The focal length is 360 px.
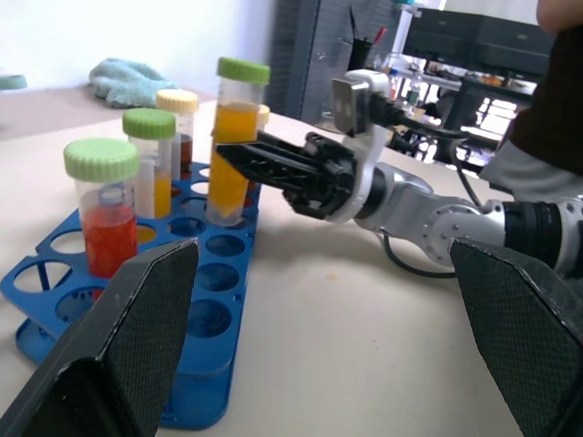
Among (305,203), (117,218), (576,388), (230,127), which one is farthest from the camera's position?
(305,203)

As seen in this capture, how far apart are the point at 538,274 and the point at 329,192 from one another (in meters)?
0.213

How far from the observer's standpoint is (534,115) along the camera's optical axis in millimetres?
870

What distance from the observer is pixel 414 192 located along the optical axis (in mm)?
301

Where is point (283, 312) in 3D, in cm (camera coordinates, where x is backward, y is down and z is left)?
(-26.4, 6.8, 0.6)

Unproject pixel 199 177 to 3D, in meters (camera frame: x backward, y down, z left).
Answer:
(-0.335, -0.040, 0.087)

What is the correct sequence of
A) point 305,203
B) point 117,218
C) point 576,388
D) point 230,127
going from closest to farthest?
point 576,388 < point 117,218 < point 230,127 < point 305,203

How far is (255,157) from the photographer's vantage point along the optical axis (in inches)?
9.84

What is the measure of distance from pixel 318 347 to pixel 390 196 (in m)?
0.141

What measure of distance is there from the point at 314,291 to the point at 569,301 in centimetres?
23.2

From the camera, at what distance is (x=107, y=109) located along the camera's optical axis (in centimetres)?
60.4

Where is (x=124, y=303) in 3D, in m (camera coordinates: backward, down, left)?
(-0.063, 0.015, 0.030)

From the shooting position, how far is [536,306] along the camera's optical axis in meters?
0.066

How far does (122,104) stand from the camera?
24.14 inches

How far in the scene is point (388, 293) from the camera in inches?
11.90

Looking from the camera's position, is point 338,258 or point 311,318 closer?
point 311,318

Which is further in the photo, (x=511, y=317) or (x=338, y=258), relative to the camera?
(x=338, y=258)

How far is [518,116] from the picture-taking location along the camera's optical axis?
92.2cm

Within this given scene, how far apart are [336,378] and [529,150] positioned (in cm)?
90.0

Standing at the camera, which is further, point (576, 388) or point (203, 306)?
point (203, 306)

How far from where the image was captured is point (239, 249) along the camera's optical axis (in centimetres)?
26.1

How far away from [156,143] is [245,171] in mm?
62

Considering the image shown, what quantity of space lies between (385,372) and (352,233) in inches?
6.53
